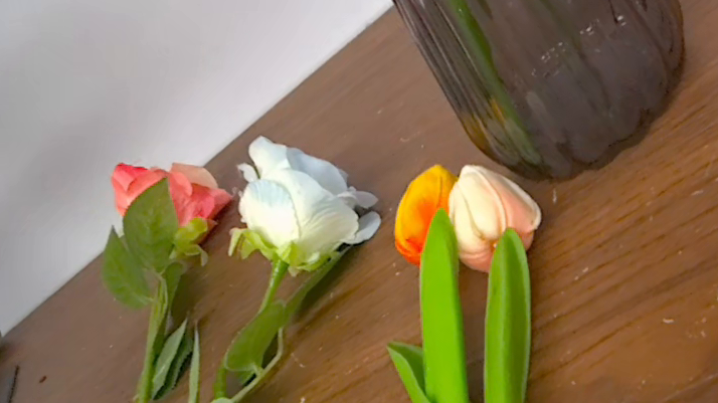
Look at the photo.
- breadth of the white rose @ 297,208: 6.8 cm.
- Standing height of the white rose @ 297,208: 5.8 cm.
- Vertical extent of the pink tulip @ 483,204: 3.5 cm.
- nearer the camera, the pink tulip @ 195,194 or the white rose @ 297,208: The white rose.
